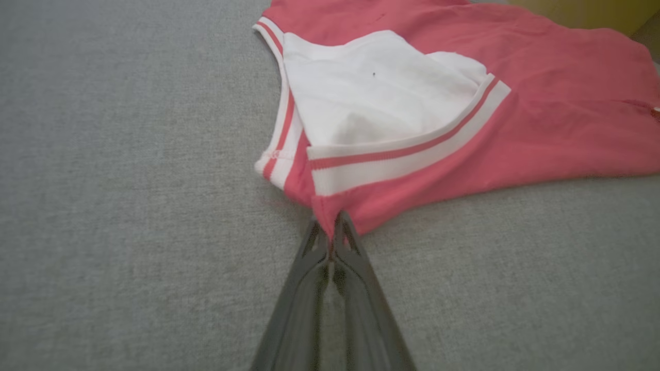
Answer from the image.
Operator: the depth at the red cloth at x=541, y=129? Roughly is fine. Don't use digits.
Robot: one hundred sixty-six millimetres
Operator: the depth at the point at x=551, y=287? Roughly is fine. Don't use digits.
Robot: one hundred twenty-one millimetres
Operator: the depth at the point at x=474, y=346? Roughly is fine. Don't use digits.
Robot: one hundred three millimetres
Operator: the depth at the point at x=195, y=67? Roughly is fine. Don't use digits.
Robot: one hundred fifty millimetres
